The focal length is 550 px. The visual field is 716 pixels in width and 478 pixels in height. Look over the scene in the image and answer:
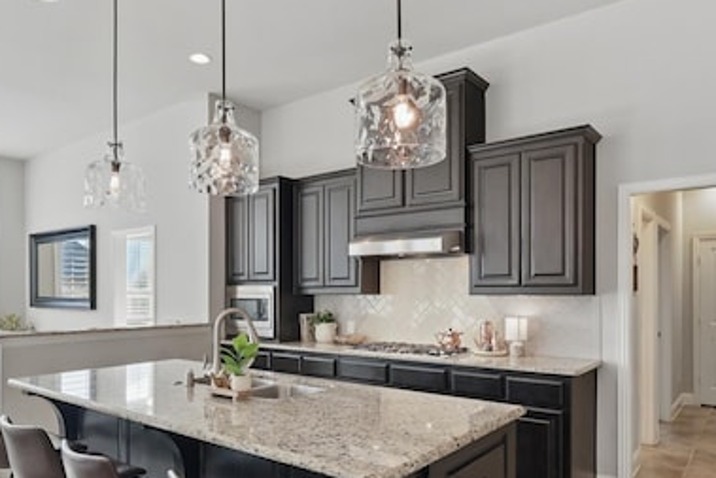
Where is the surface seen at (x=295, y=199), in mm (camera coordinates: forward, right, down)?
(5174, -587, -352)

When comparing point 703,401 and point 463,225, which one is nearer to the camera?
point 463,225

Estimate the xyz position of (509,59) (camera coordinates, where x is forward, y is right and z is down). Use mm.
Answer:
(4340, 1127, -1326)

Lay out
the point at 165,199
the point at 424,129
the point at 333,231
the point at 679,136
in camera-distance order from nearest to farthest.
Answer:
1. the point at 424,129
2. the point at 679,136
3. the point at 333,231
4. the point at 165,199

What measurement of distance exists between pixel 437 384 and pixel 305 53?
2.80 metres

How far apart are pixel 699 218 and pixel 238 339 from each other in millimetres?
6392

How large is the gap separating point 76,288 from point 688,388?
7.60 m

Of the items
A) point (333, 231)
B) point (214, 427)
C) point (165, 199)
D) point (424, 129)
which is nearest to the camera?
point (214, 427)

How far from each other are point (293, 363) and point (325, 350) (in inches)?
15.6

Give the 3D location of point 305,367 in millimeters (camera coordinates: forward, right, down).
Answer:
(4516, -447, 1086)

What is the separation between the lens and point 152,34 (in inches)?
166

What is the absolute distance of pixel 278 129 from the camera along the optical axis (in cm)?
578

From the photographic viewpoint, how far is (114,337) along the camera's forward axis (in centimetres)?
436

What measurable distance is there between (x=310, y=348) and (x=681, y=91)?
317cm

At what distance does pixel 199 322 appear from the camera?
5.24 m

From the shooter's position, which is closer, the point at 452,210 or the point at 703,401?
the point at 452,210

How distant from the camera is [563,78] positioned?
4.10m

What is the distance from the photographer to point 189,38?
4287 mm

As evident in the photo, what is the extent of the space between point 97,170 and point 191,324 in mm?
2095

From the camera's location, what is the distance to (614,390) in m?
3.62

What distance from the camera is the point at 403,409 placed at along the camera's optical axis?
6.76 ft

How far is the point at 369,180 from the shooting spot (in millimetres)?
4510
